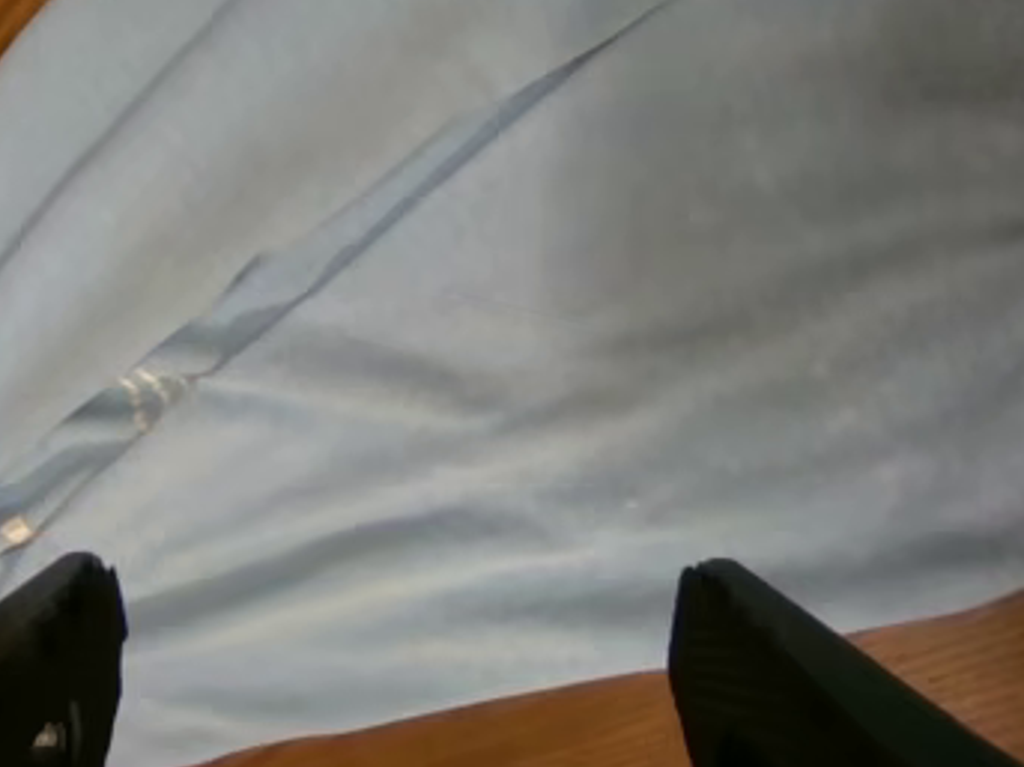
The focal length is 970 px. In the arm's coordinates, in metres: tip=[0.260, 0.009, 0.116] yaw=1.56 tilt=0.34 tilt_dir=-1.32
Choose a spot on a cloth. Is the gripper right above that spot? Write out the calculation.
Cloth: pixel (646, 171)
Spot straight below the gripper: (594, 141)
Offset right in the image ≈ 0.011 m
Offset up in the image ≈ -0.005 m
Image right, in the arm's axes = (cos(yaw), sin(yaw)) = (cos(1.56), sin(1.56)) = (0.011, 1.000)
Image up, in the arm's axes = (-sin(yaw), cos(yaw)) = (-1.000, 0.011)
Move = offset right × image right + offset up × image up = 0.011 × (0.011, 1.000) + (-0.005) × (-1.000, 0.011) = (0.005, 0.011) m
New position = tip + move = (0.260, 0.009) + (0.005, 0.011) = (0.265, 0.020) m
Distance to move = √(0.005² + 0.011²) = 0.012 m
Lined up (within 0.02 m)? 0.012 < 0.02, so yes
